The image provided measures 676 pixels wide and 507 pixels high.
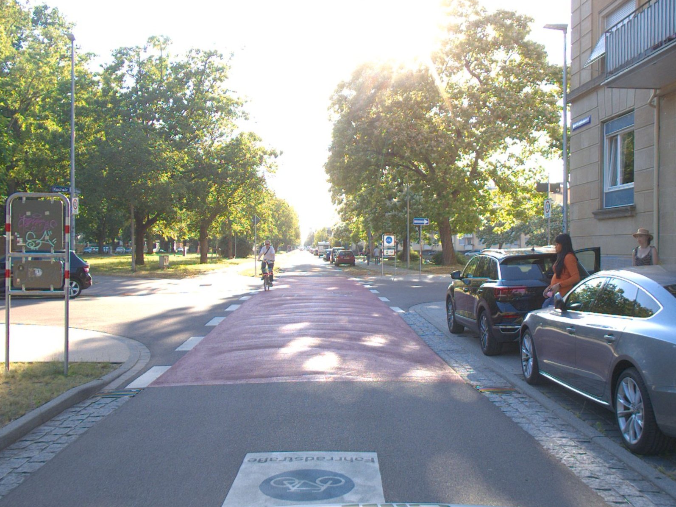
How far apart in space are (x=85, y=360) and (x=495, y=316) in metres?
5.89

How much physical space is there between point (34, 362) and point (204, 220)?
145 ft

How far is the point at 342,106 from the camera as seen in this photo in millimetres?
43185

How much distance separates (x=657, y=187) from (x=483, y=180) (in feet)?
90.4

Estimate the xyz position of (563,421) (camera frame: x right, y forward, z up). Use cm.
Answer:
(211, 637, -150)

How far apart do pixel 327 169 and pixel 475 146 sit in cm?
900

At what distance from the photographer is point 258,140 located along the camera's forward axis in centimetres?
4635

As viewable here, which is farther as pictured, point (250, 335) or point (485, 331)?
point (250, 335)

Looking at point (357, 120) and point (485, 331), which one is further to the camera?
point (357, 120)

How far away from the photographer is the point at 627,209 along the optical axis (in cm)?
1558

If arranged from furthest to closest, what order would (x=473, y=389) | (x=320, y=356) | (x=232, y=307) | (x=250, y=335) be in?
(x=232, y=307) > (x=250, y=335) > (x=320, y=356) > (x=473, y=389)

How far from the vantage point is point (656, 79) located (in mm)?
13187

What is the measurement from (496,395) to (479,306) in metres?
3.42

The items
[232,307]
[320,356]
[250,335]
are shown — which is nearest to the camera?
[320,356]

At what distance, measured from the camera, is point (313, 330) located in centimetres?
1302

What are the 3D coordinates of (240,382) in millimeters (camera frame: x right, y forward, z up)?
(-1197, 8427, -1506)

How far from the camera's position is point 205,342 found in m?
11.9

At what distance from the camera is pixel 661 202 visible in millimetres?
14365

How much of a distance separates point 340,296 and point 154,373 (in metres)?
12.5

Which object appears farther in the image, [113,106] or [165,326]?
[113,106]

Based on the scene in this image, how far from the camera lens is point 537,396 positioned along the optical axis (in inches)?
295

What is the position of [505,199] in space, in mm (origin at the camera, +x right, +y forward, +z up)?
(11782, 47702, 3584)

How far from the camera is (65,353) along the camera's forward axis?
34.9ft
